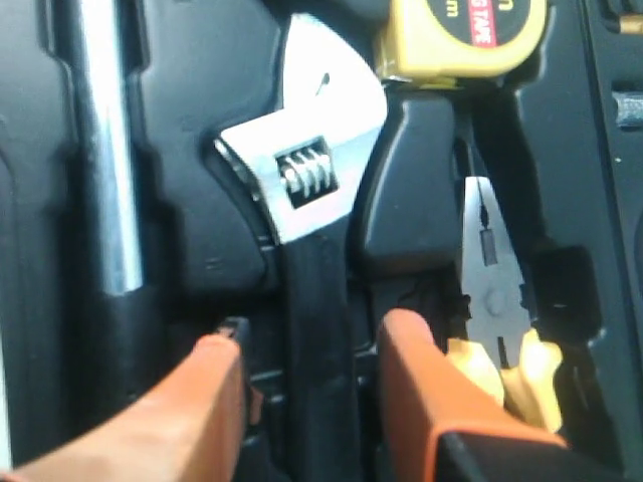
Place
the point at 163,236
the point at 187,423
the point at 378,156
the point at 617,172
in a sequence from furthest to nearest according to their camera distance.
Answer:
the point at 617,172
the point at 378,156
the point at 163,236
the point at 187,423

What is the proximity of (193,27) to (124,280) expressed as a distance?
0.07m

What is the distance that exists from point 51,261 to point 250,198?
47mm

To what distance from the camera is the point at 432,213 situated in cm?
14.2

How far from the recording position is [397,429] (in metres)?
0.10

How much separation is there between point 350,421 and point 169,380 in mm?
61

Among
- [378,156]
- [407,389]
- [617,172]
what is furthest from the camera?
[617,172]

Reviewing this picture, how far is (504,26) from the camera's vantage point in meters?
0.16

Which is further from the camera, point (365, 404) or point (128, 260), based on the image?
point (365, 404)

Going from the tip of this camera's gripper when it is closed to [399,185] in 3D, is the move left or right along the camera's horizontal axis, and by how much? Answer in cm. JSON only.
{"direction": "right", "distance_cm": 2.3}

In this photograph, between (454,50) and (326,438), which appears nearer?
(326,438)

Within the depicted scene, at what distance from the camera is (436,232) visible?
0.14 meters

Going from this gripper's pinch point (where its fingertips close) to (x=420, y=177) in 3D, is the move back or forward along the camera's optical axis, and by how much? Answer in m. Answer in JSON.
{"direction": "forward", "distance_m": 0.022}

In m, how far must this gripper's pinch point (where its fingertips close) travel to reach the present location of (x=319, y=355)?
0.009

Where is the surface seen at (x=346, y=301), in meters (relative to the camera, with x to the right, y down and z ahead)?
(0.007, 0.022, 0.134)

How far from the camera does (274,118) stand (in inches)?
5.01

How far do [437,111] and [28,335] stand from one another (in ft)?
0.39

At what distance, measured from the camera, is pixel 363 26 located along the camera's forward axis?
0.14 meters

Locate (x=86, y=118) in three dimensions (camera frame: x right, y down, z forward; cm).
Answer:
(-5.3, -2.3, 11.4)

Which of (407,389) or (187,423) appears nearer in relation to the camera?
(187,423)

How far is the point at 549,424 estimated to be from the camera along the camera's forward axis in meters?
0.16

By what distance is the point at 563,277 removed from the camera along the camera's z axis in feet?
0.55

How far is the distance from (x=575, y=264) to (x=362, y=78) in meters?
0.09

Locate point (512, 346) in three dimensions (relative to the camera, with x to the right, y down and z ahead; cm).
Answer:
(6.1, 4.0, 15.9)

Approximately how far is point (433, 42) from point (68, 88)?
9.8cm

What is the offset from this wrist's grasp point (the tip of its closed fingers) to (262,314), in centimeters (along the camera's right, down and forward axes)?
(-1.5, -0.6, 1.3)

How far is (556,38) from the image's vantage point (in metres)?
0.17
